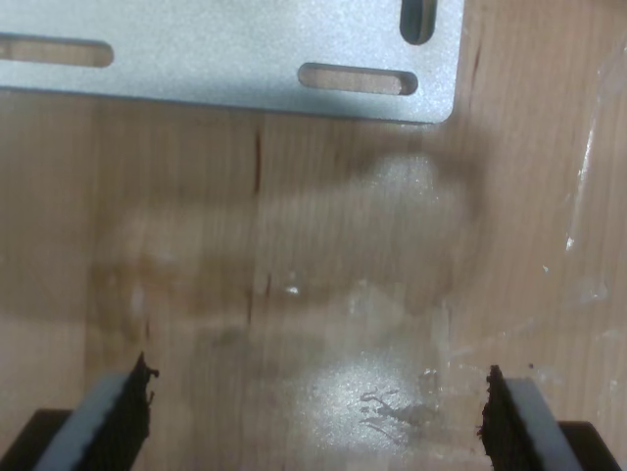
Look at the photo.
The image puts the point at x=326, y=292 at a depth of 0.163 metres.
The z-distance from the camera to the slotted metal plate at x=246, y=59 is 0.146 metres.
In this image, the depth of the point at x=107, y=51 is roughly 0.140 metres.
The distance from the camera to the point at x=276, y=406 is 0.167 metres.
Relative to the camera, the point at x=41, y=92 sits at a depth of 0.142 metres.
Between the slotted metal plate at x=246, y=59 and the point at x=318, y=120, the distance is 0.024 metres.
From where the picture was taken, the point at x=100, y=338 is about 0.156 metres away.
